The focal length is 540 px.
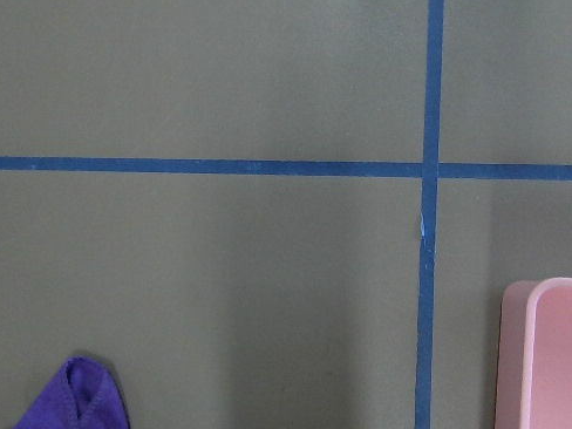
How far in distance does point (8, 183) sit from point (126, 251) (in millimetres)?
108

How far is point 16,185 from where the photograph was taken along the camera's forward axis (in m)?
0.42

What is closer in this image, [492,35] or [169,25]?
[492,35]

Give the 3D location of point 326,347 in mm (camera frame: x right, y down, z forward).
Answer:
(28, 91, 371)

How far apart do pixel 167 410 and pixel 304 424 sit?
0.10 meters

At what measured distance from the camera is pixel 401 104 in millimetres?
367

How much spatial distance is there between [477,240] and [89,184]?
0.920 ft

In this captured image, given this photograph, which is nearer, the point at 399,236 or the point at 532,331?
the point at 532,331

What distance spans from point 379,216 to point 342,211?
0.03 metres

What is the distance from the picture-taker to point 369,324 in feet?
1.20

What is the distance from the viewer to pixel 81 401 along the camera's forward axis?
1.291 ft

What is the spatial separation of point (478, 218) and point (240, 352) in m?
0.19

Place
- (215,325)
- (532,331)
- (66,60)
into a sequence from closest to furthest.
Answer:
1. (532,331)
2. (215,325)
3. (66,60)

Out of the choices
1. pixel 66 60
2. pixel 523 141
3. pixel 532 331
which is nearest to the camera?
pixel 532 331

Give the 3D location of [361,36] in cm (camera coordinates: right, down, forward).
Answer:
(5.3, -12.3, 37.4)

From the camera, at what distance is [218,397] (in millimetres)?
385

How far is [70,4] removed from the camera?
0.42 metres

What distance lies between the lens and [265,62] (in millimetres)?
386

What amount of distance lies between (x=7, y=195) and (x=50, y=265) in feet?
0.21

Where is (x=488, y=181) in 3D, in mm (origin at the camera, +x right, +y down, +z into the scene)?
(134, -22, 354)

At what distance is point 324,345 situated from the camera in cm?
37.2

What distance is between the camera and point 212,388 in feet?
1.27

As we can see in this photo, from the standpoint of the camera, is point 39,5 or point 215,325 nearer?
point 215,325
